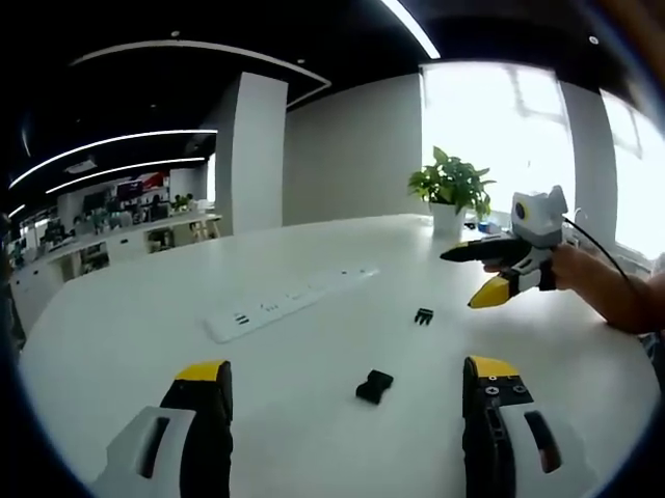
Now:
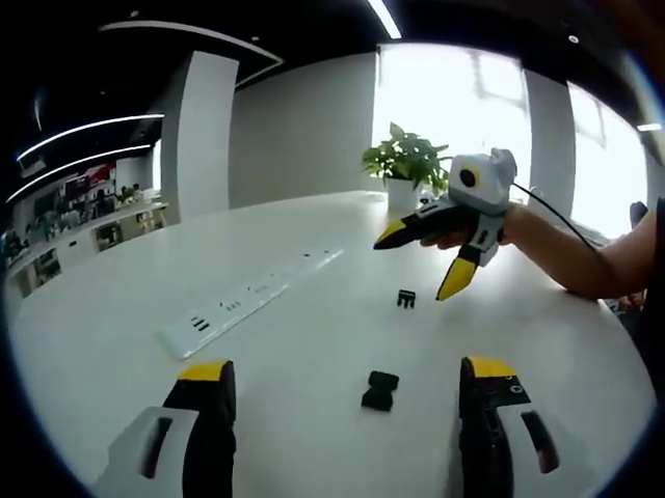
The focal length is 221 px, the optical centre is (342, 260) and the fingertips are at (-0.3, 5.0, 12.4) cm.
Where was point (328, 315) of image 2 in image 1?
[351, 324]
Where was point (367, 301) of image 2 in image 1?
[389, 316]
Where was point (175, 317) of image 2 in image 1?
[216, 312]
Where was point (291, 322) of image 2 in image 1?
[318, 325]
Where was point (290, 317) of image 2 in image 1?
[318, 322]
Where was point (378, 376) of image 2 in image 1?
[375, 374]
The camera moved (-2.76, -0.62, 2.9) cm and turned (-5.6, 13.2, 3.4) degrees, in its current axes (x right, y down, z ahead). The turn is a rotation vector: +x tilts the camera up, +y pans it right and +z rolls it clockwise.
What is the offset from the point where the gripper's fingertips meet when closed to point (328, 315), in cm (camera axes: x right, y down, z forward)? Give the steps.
Match in image 1: (351, 324)
Lens distortion: small
Corrected for the turn = (351, 324) rotated by (5.6, -13.2, -3.4) degrees = (303, 303)
Disparity in x = 303 - 328 = -25 px
Pixels from centre = 303 - 342 = -39 px
Depth = (focal length * move right - pixels from centre * move ahead) / disparity = (221 * (-2.76) - (-39) * 2.9) / (-25) = (-609.96 - (-113.1)) / (-25) = -496.86 / (-25) = 19.9 cm
Right of the camera: about -1.3 cm
Down from the camera: about 5.1 cm
From the fingertips = (right, down, depth) - fingertips = (-1.3, 5.1, 19.9) - (-0.3, 5.0, 12.4) = (-1.0, 0.1, 7.5) cm
Between the fingers? no
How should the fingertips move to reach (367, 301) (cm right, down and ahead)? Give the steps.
Match in image 1: (389, 316)
Lens distortion: too large to triangulate
Depth: about 23.5 cm
Right of the camera = (x - centre x) * depth / focal length = (367 - 342) * 23.5 / 221 = 2.7 cm
Down from the camera = (y - centre y) * depth / focal length = (301 - 260) * 23.5 / 221 = 4.4 cm
From the fingertips = (right, down, depth) - fingertips = (2.7, 4.4, 23.5) - (-0.3, 5.0, 12.4) = (3.0, -0.6, 11.1) cm
Between the fingers? no
